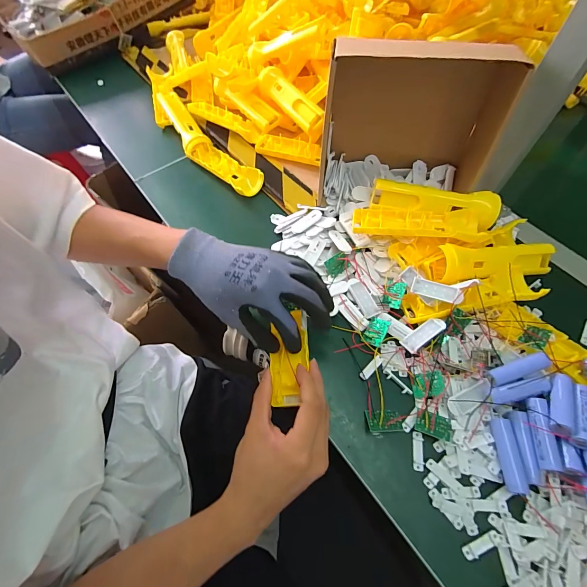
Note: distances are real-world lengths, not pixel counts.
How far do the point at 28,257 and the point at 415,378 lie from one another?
43.5cm

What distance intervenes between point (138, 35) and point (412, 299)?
91.4 cm

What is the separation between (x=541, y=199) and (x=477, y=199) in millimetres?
420

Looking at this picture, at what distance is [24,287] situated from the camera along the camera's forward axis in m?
0.32

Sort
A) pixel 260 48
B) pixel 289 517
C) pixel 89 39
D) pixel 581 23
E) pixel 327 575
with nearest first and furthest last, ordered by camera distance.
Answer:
pixel 581 23
pixel 327 575
pixel 289 517
pixel 260 48
pixel 89 39

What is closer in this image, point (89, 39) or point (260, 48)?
point (260, 48)

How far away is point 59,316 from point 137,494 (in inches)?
9.50

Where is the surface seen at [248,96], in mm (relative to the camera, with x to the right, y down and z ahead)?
(-82, -359, 558)

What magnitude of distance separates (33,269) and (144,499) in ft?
0.96

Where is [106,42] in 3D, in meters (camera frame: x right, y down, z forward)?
(-0.438, -0.589, 0.717)

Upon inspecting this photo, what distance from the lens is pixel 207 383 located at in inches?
18.41

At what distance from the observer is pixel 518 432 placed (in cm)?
30.5

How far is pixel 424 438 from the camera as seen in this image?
32.5cm

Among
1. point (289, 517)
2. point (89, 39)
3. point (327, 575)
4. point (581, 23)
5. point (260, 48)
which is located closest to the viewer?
point (581, 23)

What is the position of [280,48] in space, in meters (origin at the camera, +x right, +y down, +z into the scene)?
(-0.023, -0.437, 0.545)

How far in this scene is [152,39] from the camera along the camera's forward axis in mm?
760

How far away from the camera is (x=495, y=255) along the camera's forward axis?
0.39 meters

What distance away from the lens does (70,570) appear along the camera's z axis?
0.33 m

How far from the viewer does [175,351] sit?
20.37 inches

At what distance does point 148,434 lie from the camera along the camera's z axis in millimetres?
401

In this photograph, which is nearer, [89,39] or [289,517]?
[289,517]

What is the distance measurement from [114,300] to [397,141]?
0.64 meters

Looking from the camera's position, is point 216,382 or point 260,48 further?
point 260,48
